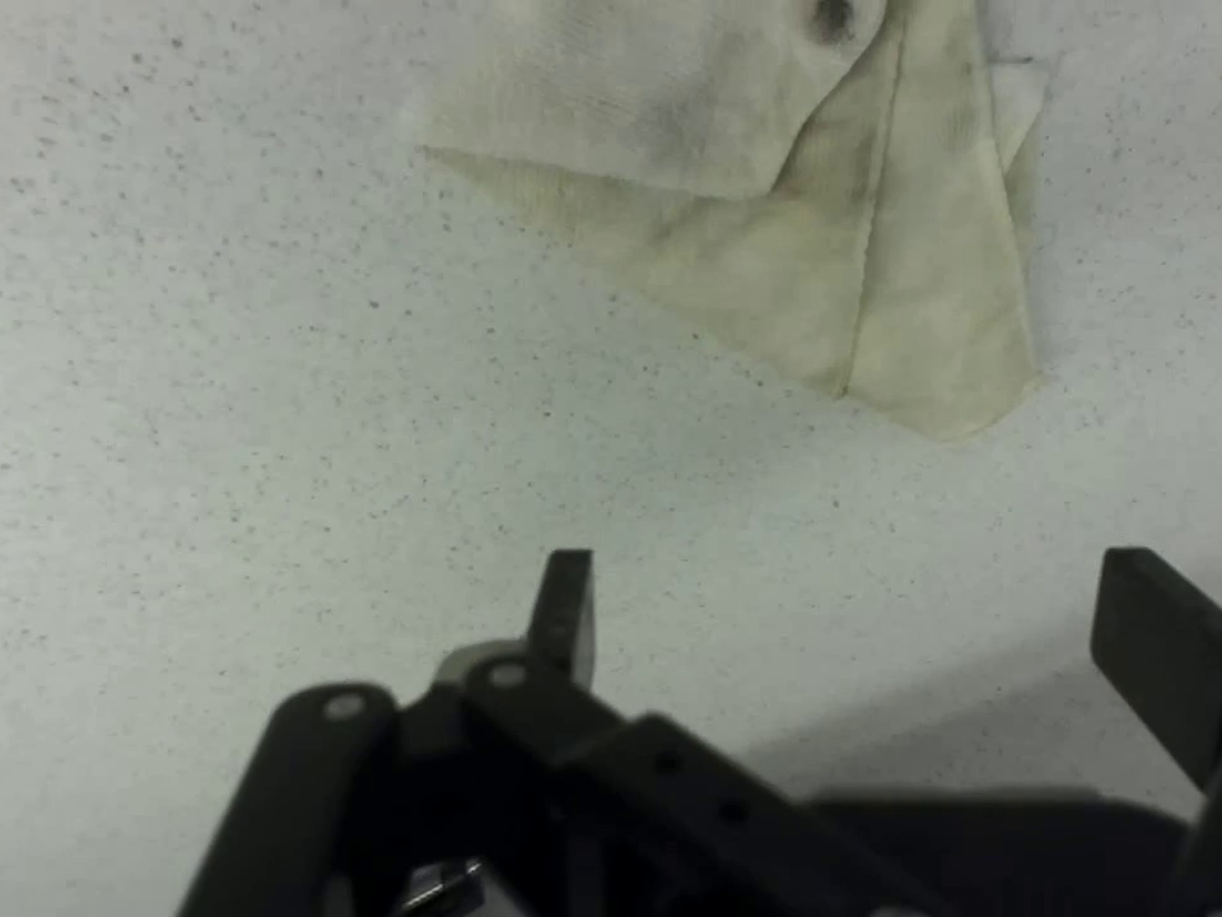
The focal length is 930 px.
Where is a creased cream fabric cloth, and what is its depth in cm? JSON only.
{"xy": [773, 173], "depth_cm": 25.9}
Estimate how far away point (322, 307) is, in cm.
27.2
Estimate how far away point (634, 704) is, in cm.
43.2
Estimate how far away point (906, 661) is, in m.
0.462
